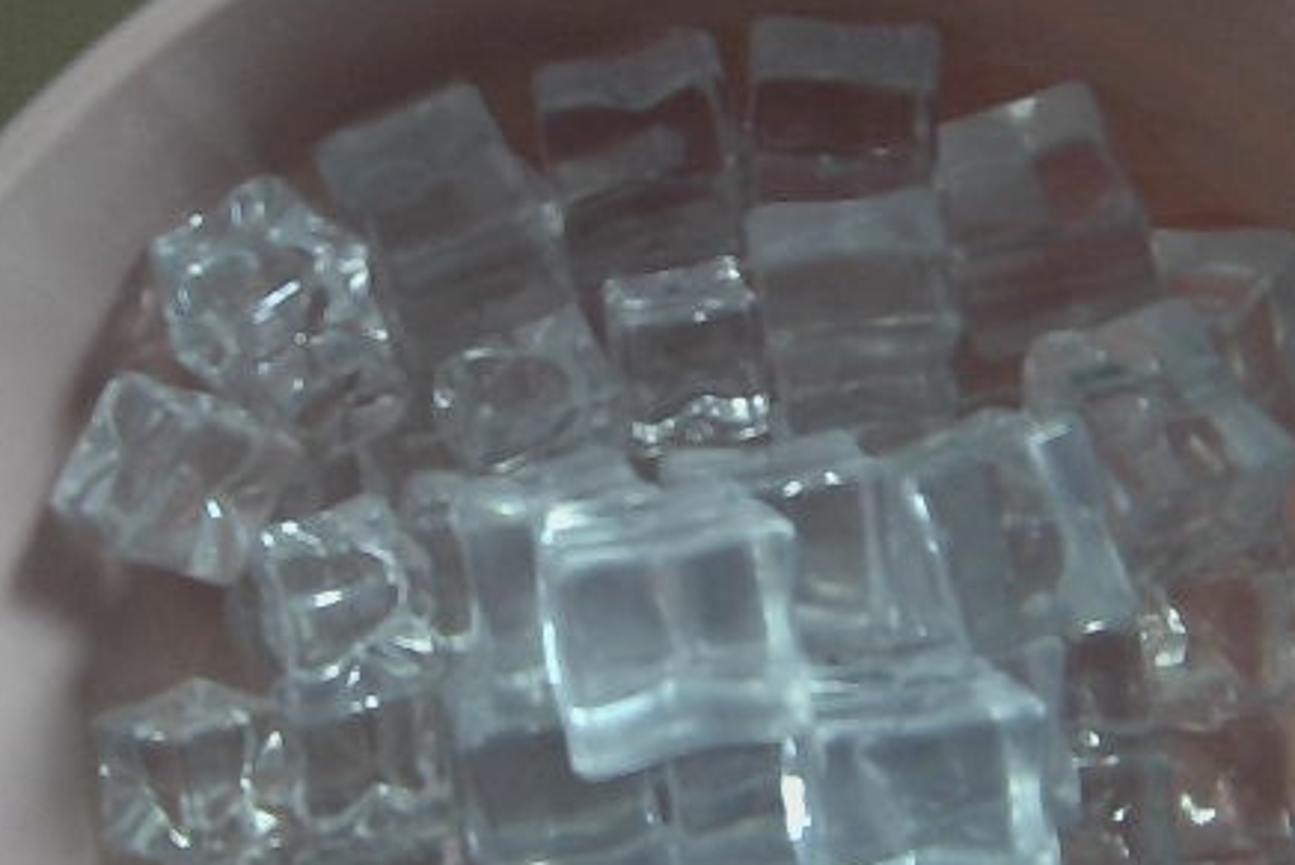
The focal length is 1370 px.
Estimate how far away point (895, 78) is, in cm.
16.2
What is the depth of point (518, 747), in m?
0.163
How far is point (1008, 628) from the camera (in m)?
0.159
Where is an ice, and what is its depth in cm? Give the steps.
Location: (173, 474)
Opposite edges: (84, 433), (262, 522)
Size in pixels = √((262 − 84)² + (522 − 433)²) = 199 px
True size ≈ 2.3 cm
Distance from the camera = focal length × true size ÷ size in pixels = 1370 × 2.3 ÷ 199 = 15.8 cm
